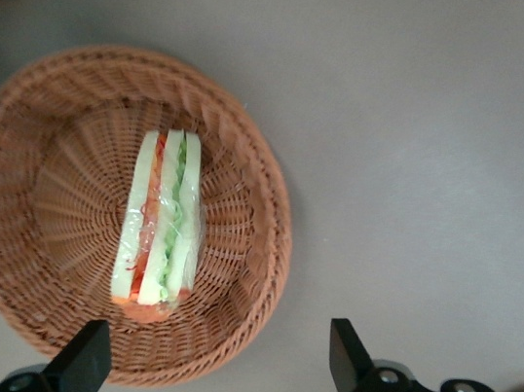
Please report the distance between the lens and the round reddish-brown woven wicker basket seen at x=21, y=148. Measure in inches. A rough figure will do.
13 in
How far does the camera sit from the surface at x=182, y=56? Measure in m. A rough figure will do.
0.34 m
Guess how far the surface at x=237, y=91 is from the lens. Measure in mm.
334 mm
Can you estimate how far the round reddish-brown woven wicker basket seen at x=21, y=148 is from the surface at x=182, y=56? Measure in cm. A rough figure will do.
17 cm
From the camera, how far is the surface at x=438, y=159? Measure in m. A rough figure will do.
0.32 m
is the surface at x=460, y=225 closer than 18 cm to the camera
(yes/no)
No
